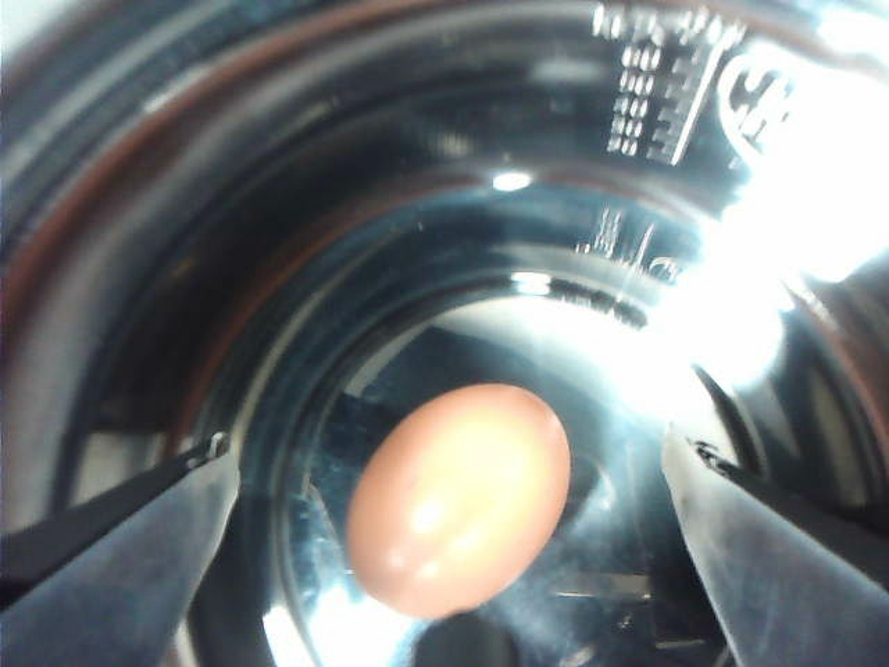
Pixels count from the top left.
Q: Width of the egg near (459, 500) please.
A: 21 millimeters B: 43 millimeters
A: B
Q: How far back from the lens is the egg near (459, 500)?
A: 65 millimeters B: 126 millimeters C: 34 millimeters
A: B
